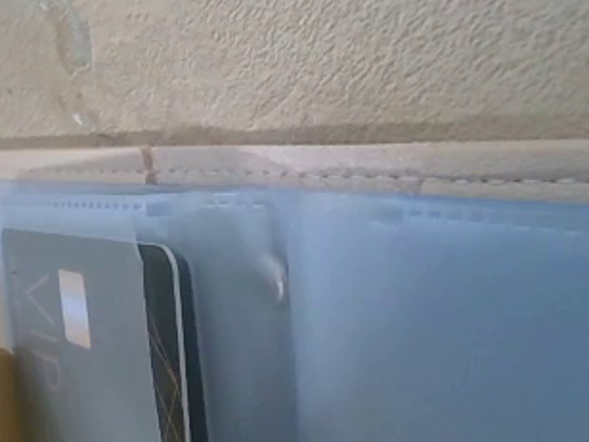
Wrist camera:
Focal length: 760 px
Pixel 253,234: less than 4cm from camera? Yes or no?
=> No
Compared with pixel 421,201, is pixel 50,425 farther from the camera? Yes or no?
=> Yes
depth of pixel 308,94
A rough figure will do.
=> 9cm
